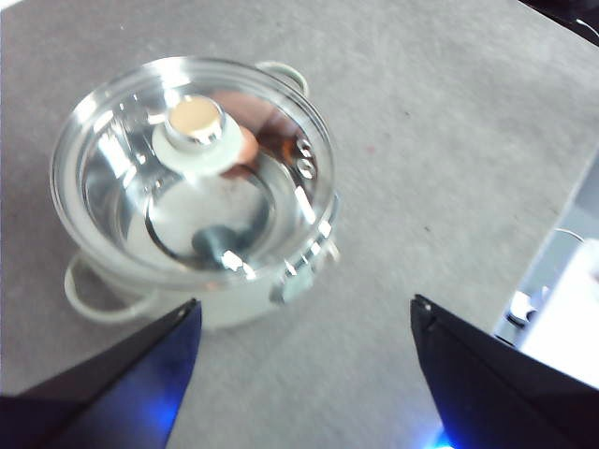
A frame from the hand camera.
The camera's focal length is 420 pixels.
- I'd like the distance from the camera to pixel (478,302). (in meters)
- 0.495m
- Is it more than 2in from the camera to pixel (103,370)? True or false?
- true
